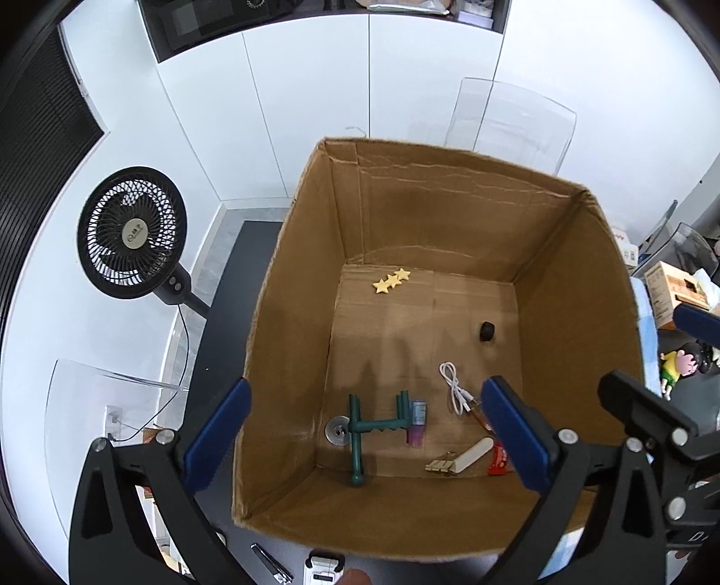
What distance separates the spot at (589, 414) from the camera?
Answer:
approximately 169 millimetres
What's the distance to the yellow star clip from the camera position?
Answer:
approximately 370 millimetres
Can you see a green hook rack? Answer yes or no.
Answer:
yes
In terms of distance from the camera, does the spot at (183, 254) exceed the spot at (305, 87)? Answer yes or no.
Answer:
yes
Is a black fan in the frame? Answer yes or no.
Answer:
yes
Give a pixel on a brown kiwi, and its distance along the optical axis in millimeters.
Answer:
The camera can't see the brown kiwi from here.
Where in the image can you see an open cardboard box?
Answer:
(293, 324)
